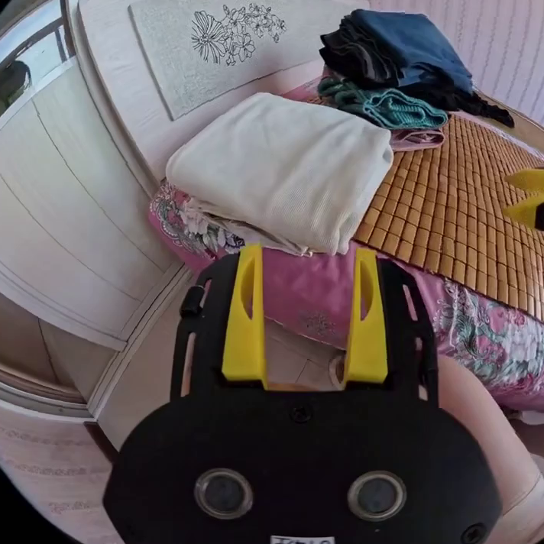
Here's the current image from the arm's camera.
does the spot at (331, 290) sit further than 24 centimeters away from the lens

Yes

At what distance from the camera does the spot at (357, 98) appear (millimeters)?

330 millimeters

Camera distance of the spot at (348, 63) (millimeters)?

292 millimeters

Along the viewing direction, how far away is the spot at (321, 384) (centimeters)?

68.0 centimeters

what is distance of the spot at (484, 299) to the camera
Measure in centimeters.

22.3 centimeters

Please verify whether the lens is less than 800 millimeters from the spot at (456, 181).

Yes

